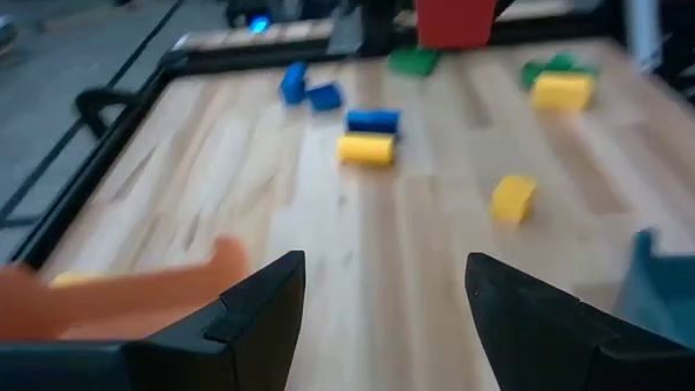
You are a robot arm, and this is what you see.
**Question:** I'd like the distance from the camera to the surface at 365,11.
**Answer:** 0.592 m.

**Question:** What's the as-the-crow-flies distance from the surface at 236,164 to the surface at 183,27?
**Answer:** 3.424 m.

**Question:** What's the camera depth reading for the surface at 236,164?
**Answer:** 0.468 m.

